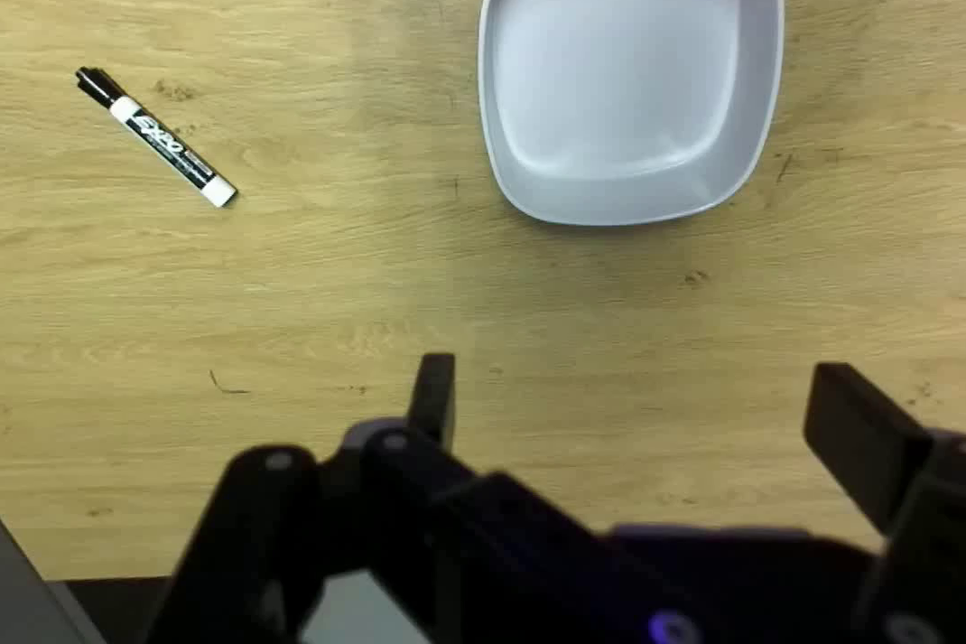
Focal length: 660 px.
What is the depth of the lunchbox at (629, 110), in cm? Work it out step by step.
Real size ~ 18.4 cm
Edges: (480, 110), (773, 110)
Size in pixels = 773 - 480 = 293 px
Depth = focal length * real size / size in pixels = 660 * 18.4 / 293 = 41.4 cm
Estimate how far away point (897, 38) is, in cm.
43.5
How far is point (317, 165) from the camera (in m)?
0.48
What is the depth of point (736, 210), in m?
0.50
